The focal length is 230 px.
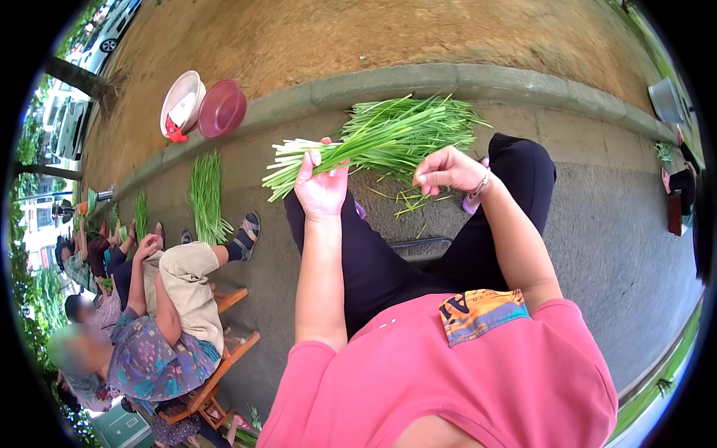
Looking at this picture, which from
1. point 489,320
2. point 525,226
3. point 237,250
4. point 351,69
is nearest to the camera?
point 489,320

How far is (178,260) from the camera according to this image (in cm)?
59.2

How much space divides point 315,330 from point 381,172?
637 millimetres

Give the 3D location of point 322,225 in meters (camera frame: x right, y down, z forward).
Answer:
(-0.059, -0.002, 0.354)

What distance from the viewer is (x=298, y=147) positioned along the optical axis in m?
0.356

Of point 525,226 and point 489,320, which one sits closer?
point 489,320

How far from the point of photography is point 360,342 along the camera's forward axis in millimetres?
275

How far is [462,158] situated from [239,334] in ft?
4.287

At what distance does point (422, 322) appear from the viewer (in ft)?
0.882

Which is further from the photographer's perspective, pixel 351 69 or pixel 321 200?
pixel 351 69

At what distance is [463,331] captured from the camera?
22.1 centimetres

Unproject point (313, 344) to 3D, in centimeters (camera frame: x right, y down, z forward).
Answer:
(-6.5, 16.2, 28.4)

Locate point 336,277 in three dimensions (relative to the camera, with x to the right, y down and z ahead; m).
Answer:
(-0.038, 0.080, 0.356)

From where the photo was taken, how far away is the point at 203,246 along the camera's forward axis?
2.206 ft

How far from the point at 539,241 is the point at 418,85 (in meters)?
0.602

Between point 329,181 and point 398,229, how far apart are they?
507mm

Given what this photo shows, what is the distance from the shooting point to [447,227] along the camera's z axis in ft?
2.573

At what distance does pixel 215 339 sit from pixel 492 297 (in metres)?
0.854

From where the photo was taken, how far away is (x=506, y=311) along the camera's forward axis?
0.668 feet

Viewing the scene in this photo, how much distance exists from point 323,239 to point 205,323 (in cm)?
64.1

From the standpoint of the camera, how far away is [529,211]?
30.5cm

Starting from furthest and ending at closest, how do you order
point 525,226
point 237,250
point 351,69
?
point 237,250 > point 351,69 > point 525,226
